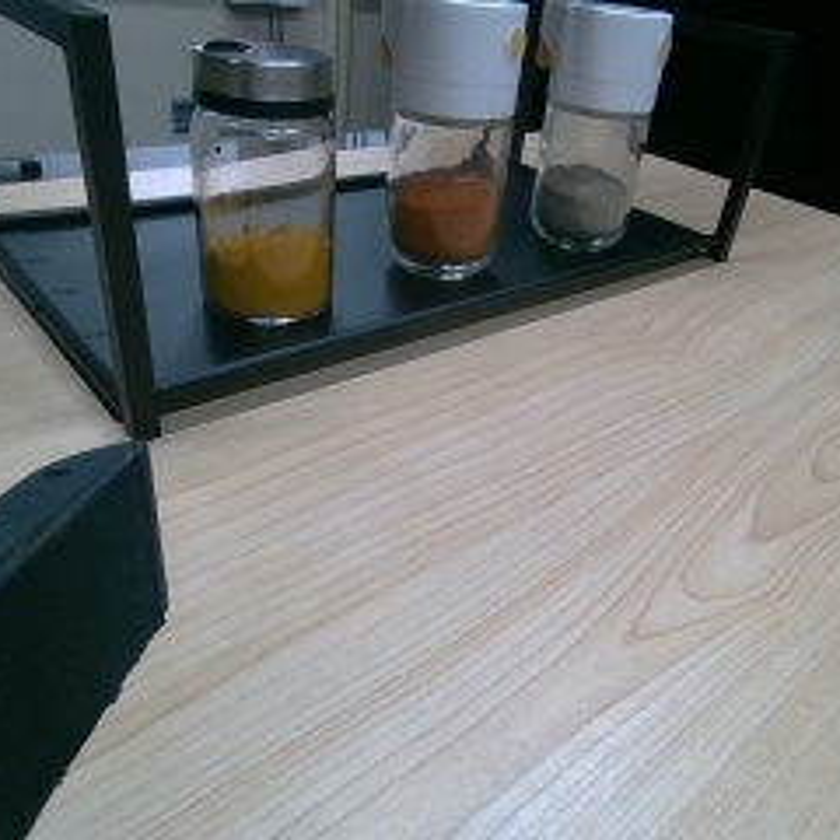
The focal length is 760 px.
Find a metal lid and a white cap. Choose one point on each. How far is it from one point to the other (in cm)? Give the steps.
Metal lid: pixel (260, 75), depth ~ 31.6 cm
White cap: pixel (607, 40), depth ~ 43.1 cm
Offset in the image plane ~ 18.4 cm
Depth offset = 43.1 - 31.6 = 11.5 cm
Distance = sqrt(offset in the image plane**2 + depth offset**2) = sqrt(18.4**2 + 11.5**2) = 21.7 cm
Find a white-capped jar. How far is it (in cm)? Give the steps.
Pixel: (453, 40)
Opposite edges: (390, 140), (509, 140)
Apparent size = 509 - 390 = 119 px
True size ~ 6.6 cm
Depth = focal length * true size / apparent size = 760 * 6.6 / 119 = 42.2 cm
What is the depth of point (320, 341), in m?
0.360
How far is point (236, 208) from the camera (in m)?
0.348
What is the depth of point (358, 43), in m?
1.834
